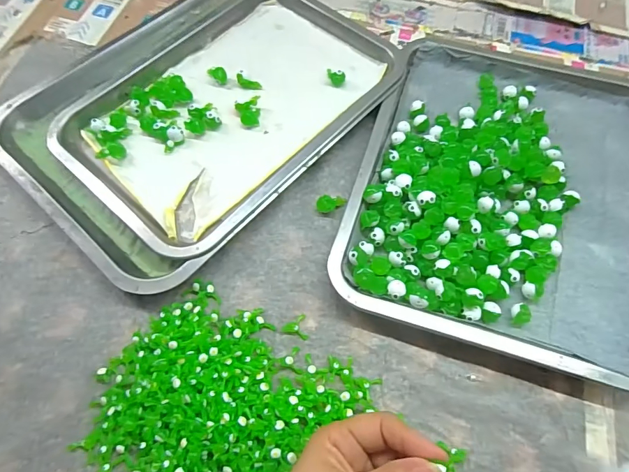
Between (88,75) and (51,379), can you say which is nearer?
(51,379)

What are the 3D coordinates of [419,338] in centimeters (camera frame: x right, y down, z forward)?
(8.3, 8.2, 31.9)

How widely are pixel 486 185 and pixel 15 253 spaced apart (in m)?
0.407

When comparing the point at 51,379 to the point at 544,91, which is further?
the point at 544,91

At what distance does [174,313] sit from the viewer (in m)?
0.318

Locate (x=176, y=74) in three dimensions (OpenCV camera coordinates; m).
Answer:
(-0.141, -0.166, 0.426)

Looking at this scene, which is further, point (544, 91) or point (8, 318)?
point (544, 91)

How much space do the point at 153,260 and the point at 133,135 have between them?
134mm

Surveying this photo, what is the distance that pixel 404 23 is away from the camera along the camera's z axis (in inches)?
18.70

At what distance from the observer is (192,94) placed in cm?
41.8

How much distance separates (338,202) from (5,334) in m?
0.283

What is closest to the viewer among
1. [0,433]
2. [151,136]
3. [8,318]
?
[0,433]

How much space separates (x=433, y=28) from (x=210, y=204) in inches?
12.88

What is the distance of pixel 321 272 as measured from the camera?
34.3 cm

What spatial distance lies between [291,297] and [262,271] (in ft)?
0.112

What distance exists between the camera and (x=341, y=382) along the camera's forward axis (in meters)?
0.298

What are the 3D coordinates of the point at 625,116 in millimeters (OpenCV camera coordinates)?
(311, -119, 400)

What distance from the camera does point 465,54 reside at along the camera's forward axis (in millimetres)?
428

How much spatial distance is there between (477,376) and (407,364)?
0.053 metres

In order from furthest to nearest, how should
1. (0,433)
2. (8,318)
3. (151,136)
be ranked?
(151,136) → (8,318) → (0,433)

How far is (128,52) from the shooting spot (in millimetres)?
439

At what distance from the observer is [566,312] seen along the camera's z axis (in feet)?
1.046

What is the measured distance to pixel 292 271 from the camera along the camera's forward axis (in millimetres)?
343
